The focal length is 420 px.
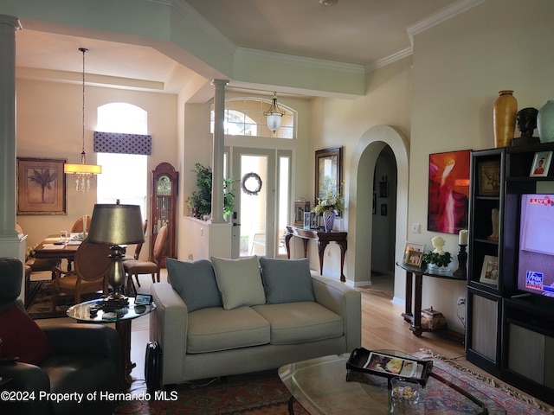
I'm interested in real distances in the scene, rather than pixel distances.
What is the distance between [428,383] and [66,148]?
6.95 m

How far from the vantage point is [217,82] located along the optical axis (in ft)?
18.4

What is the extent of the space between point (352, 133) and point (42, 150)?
5218 mm

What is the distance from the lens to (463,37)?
14.2 feet

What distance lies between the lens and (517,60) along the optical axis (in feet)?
12.3

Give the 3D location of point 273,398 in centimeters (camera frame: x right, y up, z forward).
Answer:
(-2, -134, 295)

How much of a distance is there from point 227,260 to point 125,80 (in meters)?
4.97

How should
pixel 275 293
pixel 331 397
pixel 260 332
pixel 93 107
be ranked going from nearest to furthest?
pixel 331 397 < pixel 260 332 < pixel 275 293 < pixel 93 107

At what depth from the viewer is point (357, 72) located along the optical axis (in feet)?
21.0

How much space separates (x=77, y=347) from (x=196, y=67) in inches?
141

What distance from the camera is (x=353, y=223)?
262 inches

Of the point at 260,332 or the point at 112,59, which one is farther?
the point at 112,59

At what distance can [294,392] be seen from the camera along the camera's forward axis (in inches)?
87.7

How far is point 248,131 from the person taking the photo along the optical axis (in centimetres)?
784

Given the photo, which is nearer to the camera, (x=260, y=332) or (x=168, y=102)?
(x=260, y=332)

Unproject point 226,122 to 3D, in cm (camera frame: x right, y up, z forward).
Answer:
(-92, 156, 769)

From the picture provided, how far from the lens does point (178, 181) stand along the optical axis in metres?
7.78

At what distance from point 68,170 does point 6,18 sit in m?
2.84

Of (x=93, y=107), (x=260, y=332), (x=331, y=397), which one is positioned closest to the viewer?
(x=331, y=397)

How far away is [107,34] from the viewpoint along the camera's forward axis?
4.04 metres

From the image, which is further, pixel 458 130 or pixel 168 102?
pixel 168 102

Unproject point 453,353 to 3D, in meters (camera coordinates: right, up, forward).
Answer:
(1.65, -1.37, 3.94)

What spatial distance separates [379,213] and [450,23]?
3939 millimetres
